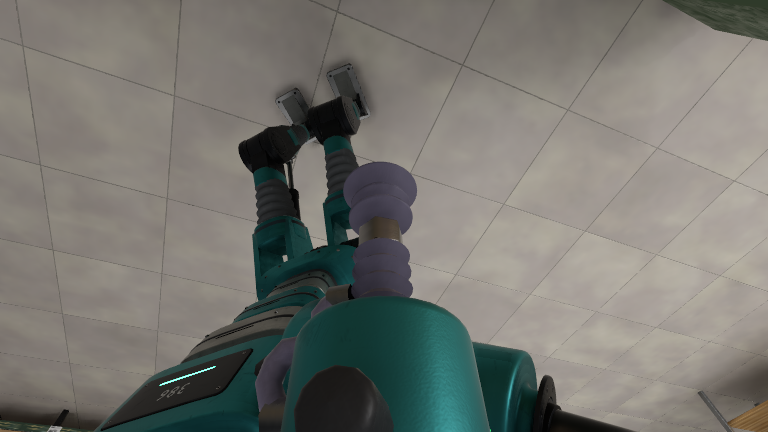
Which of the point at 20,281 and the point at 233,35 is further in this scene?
the point at 20,281

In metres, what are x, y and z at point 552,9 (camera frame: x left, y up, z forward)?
(-0.542, 0.664, 1.181)

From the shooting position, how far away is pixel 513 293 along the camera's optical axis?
1950 mm

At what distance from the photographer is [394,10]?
3.809ft

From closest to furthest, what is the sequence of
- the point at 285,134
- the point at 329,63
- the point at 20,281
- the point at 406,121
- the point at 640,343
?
1. the point at 285,134
2. the point at 329,63
3. the point at 406,121
4. the point at 20,281
5. the point at 640,343

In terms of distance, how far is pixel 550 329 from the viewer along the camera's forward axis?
2.145 metres

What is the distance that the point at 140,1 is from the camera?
3.656ft

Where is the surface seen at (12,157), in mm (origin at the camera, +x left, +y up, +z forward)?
(1397, 220, 1381)

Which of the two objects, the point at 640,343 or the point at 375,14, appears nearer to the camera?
the point at 375,14

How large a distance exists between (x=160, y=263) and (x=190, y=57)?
0.985 metres

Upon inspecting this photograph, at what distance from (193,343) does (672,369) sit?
119.78 inches

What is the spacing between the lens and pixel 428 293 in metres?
1.919

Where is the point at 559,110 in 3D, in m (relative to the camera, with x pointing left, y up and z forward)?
(-0.658, 0.396, 1.378)

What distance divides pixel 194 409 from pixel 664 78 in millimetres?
1687

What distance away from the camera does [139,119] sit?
132.1 centimetres

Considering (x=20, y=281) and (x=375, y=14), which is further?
(x=20, y=281)

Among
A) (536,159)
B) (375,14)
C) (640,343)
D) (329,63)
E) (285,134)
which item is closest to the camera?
(285,134)

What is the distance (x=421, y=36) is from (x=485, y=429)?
130.9cm

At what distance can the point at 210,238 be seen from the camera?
1.644m

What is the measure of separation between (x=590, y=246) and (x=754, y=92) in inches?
32.60

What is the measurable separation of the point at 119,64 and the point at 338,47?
0.725m

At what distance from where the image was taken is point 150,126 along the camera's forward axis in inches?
52.67

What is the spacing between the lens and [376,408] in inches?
1.90
